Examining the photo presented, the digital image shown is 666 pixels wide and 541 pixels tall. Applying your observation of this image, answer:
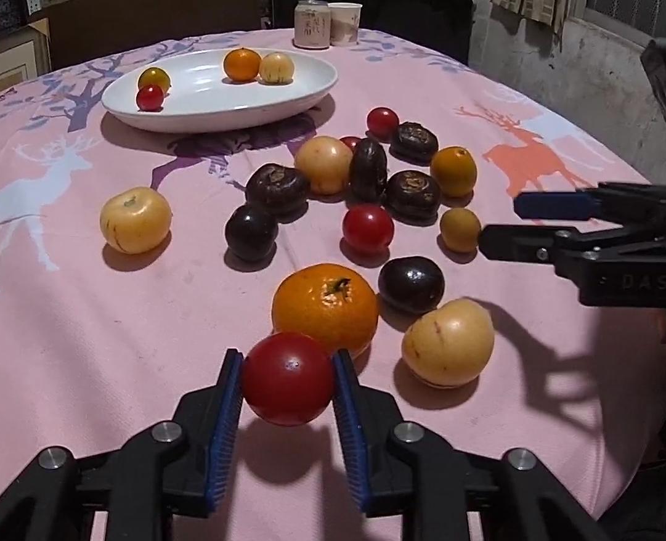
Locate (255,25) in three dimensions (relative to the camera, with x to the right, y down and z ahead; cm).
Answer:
(-27.7, -97.4, 125.5)

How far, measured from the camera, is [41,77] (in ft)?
1.613

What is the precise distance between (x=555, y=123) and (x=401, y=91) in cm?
22.9

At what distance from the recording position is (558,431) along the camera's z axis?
0.143 meters

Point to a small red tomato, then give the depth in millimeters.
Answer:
(150, 97), 324 millimeters

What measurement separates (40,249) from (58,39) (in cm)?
136.6

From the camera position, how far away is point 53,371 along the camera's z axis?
0.136 metres

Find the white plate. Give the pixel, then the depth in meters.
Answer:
(310, 99), 0.317 meters

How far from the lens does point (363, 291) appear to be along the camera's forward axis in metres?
0.155

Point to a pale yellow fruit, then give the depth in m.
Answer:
(276, 68), 0.393 m

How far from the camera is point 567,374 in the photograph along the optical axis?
6.59 inches

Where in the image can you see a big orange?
(325, 307)

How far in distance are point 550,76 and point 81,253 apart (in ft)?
5.949

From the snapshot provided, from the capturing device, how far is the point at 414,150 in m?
0.307

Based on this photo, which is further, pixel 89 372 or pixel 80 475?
pixel 89 372

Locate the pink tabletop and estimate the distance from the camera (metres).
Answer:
(45, 342), 0.145 metres

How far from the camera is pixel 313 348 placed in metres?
0.115

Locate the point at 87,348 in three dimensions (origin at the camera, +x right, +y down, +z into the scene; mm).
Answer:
(-113, 37, 147)

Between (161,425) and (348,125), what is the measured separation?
33.6cm

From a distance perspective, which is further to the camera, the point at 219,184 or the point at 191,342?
the point at 219,184

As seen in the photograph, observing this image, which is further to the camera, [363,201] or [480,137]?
[480,137]

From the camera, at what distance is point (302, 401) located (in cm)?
10.6
